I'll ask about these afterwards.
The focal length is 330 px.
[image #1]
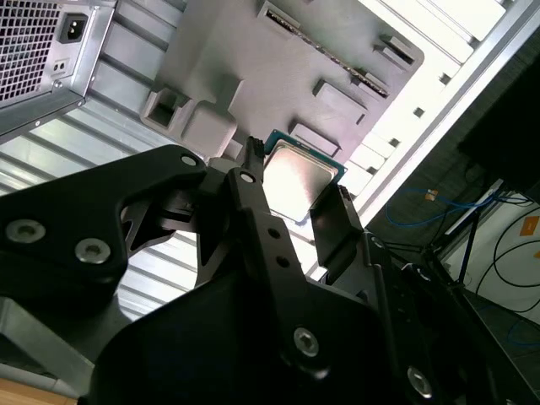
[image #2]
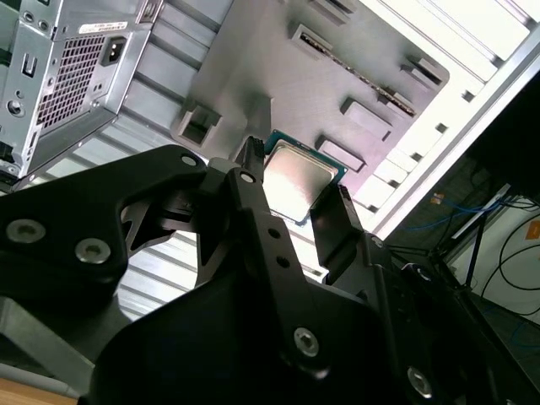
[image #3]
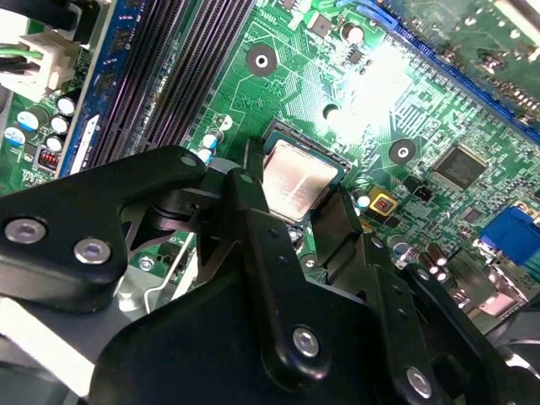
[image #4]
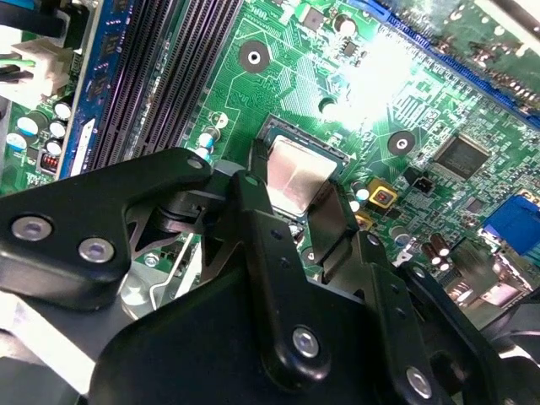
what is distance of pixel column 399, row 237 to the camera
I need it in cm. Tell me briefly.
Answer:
Somewhere near 17.3 cm.
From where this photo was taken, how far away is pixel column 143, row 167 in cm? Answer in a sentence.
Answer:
It's about 9.5 cm away.
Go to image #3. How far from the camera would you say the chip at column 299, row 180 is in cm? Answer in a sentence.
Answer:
I'd estimate 15.0 cm.
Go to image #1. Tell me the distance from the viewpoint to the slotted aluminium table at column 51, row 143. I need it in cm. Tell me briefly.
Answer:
Estimated at 36.7 cm.
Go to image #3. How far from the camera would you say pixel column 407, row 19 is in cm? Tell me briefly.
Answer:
Approximately 10.6 cm.
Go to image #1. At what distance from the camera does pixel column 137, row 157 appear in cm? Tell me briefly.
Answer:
9.7 cm from the camera.
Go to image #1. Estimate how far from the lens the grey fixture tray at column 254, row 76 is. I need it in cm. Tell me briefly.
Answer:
About 32.9 cm from the camera.
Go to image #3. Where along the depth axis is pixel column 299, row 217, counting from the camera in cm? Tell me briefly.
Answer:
Looks like 16.1 cm.
